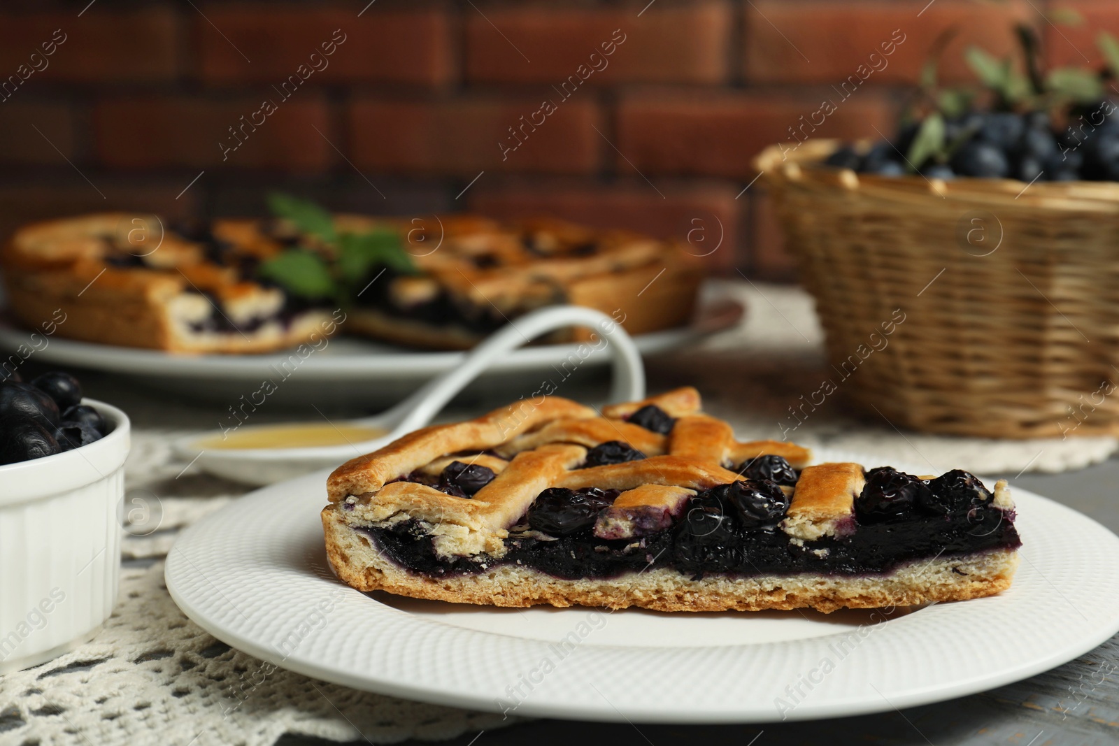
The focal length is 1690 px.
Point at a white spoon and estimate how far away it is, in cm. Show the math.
Location: (413, 403)
Opposite edges: (205, 470), (624, 332)
Size in pixels = √((624 − 205)² + (470 − 332)²) = 441 px
Real size ≈ 11.2 cm
Depth = focal length × real size ÷ size in pixels = 1690 × 11.2 ÷ 441 = 42.9 cm
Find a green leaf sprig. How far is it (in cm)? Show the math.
Location: (330, 254)
Opposite edges: (263, 262), (415, 270)
Size in pixels = √((415 − 263)² + (270 − 262)²) = 152 px
Real size ≈ 5.0 cm
Depth = focal length × real size ÷ size in pixels = 1690 × 5.0 ÷ 152 = 55.6 cm
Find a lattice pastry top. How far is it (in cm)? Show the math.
Location: (573, 460)
Opposite edges: (327, 482), (855, 464)
Size in pixels = √((855 − 327)² + (482 − 464)²) = 528 px
Real size ≈ 10.4 cm
Depth = focal length × real size ÷ size in pixels = 1690 × 10.4 ÷ 528 = 33.3 cm
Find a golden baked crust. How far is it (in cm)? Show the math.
Location: (675, 586)
Opposite edges: (339, 575), (1005, 586)
Size in pixels = √((1005 − 339)² + (586 − 575)²) = 666 px
Real size ≈ 12.5 cm
Depth = focal length × real size ÷ size in pixels = 1690 × 12.5 ÷ 666 = 31.7 cm
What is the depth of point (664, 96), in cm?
71.1
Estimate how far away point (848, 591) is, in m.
0.315
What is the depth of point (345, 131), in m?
0.746
